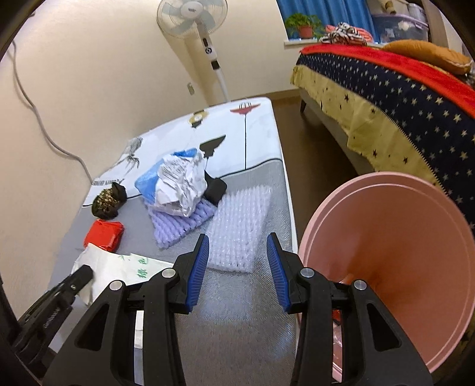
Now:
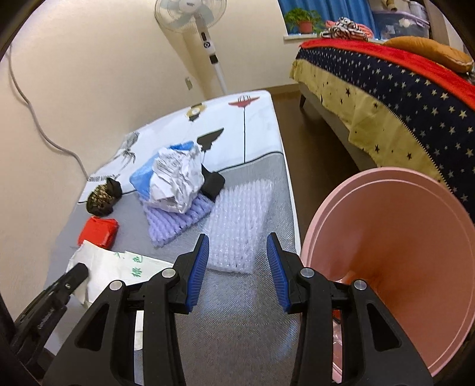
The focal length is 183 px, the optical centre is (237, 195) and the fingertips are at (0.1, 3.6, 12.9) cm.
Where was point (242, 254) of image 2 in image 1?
[242, 254]
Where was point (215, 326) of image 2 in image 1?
[216, 322]
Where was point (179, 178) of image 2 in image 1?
[184, 184]
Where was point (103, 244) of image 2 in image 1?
[109, 246]
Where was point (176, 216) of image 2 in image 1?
[181, 220]
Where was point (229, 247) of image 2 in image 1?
[231, 248]
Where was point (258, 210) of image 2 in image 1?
[258, 214]
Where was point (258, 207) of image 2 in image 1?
[258, 211]
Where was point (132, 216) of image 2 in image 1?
[138, 219]
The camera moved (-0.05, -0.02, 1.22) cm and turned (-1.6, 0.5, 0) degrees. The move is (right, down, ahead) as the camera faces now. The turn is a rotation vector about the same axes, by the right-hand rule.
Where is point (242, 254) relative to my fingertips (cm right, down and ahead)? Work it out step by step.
Same point in image 1: (242, 254)
Lens distortion: small
Without the rotation = (242, 254) rotated by (1.6, -0.5, 0) degrees = (240, 248)
Disparity in y = 248 − 254 = -6 px, too small to triangulate
Depth ≈ 14.4 cm
Right of the camera ≈ 0.4 cm
Down from the camera ≈ 4.8 cm
Offset = (right, down, depth) − fingertips = (0.4, 4.8, 14.4) − (0.1, 3.6, 12.9) = (0.3, 1.2, 1.5) cm
Between the fingers? maybe
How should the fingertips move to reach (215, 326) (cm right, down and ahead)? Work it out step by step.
Same point in image 1: (216, 322)
Lens distortion: too large to triangulate
Depth ≈ 11.3 cm
Right of the camera ≈ -1.7 cm
Down from the camera ≈ 10.0 cm
Offset = (right, down, depth) − fingertips = (-1.7, 10.0, 11.3) − (0.1, 3.6, 12.9) = (-1.8, 6.4, -1.6) cm
Between the fingers? no
